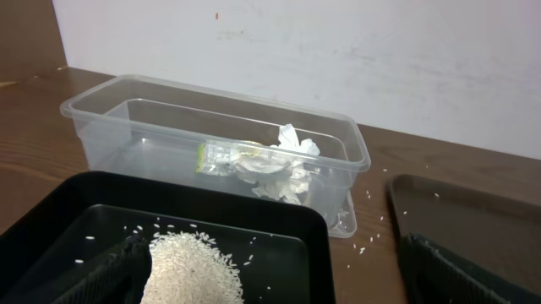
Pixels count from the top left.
Q: Determine the vertical component, in the gripper camera image, of the rice at (194, 275)'s offset from the gripper's pointing line. Give it in inches.
A: Move 5.5 inches down.
Q: Which is closer to your fingertips, the black tray at (100, 202) or the brown tray at (478, 223)?
A: closer: the black tray
Q: What forward distance along the gripper's pointing direction separates the fingertips from the rice at (194, 275), in inches?
A: Around 4.1 inches forward.
Q: Please report the left/right offset of the rice at (194, 275) from the gripper. Give it in inches.
A: For the rice at (194, 275): 2.8 inches to the left.
